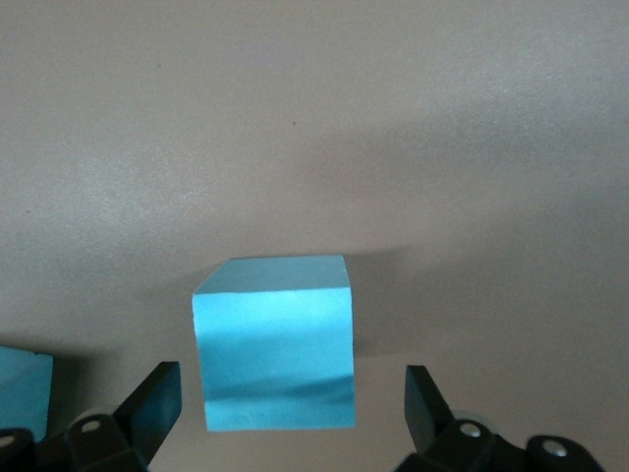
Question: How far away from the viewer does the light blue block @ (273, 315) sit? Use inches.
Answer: 5.8in

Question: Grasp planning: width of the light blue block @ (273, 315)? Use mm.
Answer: 60mm

